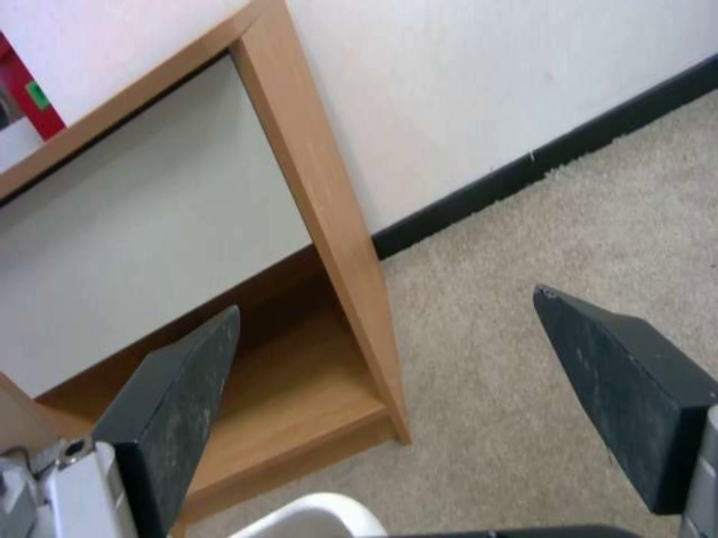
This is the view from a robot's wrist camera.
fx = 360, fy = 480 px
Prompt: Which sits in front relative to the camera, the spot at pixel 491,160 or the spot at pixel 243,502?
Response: spot at pixel 243,502

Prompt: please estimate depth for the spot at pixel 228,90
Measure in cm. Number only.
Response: 31.4

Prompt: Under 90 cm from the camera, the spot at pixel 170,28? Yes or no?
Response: Yes.

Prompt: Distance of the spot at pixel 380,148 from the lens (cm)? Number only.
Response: 72.9

